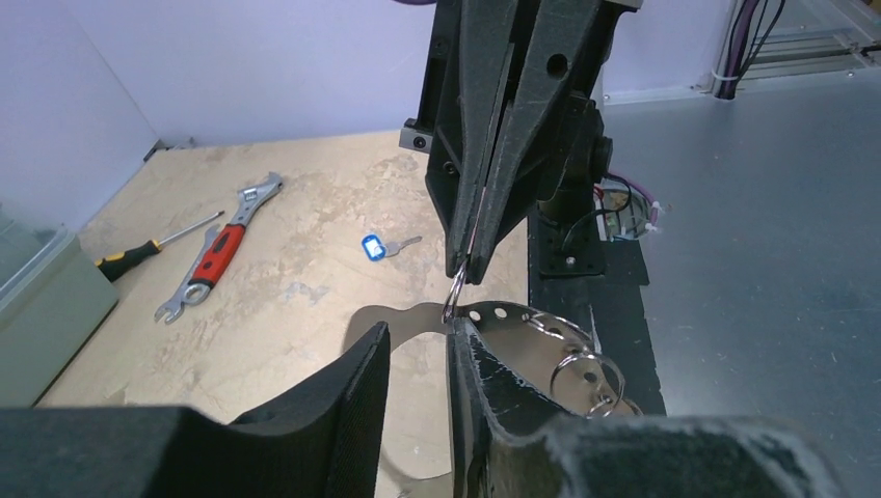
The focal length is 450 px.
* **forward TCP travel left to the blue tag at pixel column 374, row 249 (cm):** 29.9
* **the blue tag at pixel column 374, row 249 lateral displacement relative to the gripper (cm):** left: 8.3
